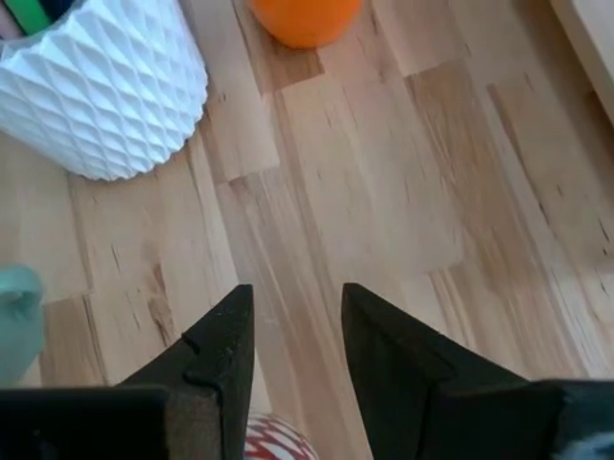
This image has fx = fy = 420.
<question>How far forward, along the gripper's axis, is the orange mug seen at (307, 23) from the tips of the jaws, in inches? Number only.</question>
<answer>6.7</answer>
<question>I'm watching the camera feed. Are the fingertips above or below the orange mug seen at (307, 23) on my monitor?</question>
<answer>below</answer>
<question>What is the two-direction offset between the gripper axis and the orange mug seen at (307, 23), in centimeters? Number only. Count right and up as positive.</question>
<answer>[1.5, 8.5]</answer>
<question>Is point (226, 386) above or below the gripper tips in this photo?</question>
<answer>below</answer>
